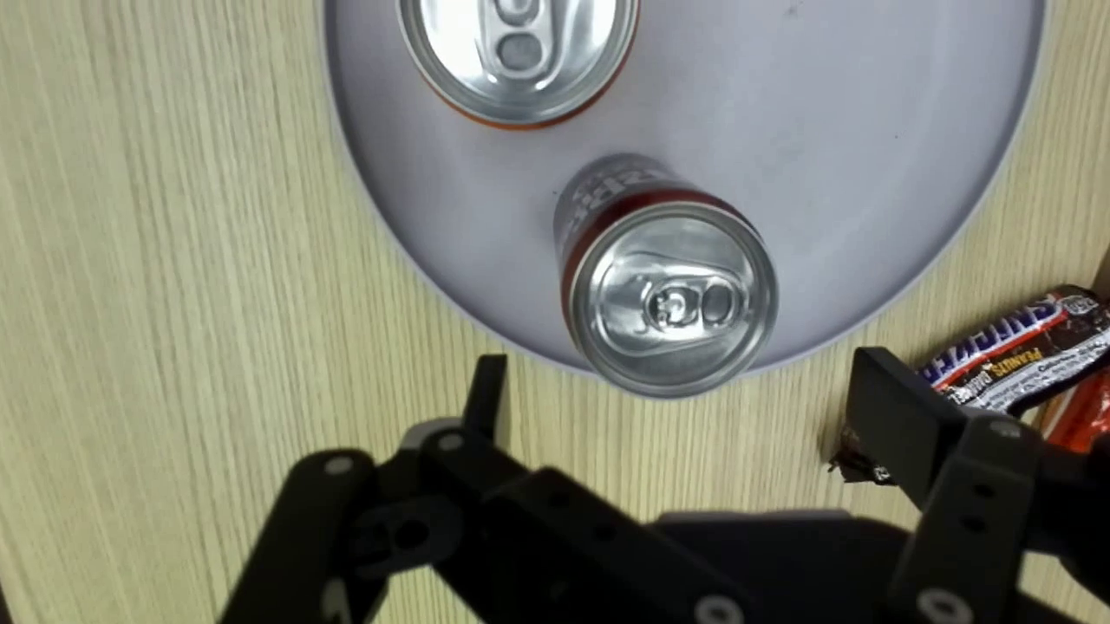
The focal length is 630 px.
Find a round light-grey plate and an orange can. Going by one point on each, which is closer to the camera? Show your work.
Round light-grey plate: at (824, 174), depth ≈ 25.9 cm
Orange can: at (520, 52), depth ≈ 14.4 cm
Comparison: 14.4 < 25.9
Closer to the camera: orange can
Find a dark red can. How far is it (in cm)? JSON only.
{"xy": [673, 295], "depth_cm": 16.3}
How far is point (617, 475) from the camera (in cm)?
29.7
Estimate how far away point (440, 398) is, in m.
0.282
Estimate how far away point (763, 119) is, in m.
0.252
